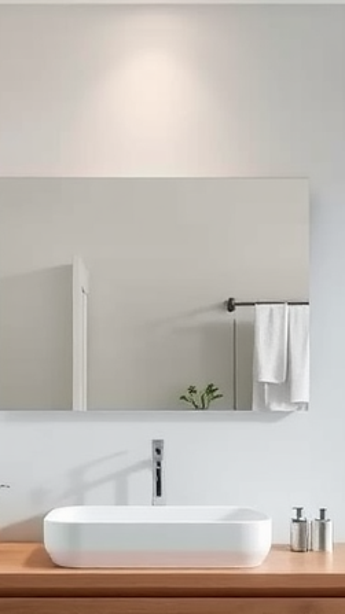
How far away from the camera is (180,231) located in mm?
3479

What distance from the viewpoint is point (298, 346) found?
3.45 m

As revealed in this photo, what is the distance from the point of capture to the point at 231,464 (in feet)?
11.3

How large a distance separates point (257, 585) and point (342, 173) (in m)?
1.48

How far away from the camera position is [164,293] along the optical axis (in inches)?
136

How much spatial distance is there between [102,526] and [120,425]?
0.68 metres

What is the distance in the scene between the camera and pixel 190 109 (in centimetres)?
358

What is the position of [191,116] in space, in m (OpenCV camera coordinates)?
(0.06, -0.63, 3.57)

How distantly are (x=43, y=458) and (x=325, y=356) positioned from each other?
3.29 feet

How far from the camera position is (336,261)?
3551 millimetres

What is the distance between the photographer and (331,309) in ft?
11.6

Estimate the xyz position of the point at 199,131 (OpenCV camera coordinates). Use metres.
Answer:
(0.09, -0.58, 3.57)

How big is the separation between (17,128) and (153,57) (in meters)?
0.51

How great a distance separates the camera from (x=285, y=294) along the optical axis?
347cm

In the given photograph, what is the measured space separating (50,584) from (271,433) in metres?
1.02

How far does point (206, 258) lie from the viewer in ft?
11.4

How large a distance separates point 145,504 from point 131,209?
0.98 meters

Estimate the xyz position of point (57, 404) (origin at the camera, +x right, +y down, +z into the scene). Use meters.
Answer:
(-0.38, 0.32, 3.41)
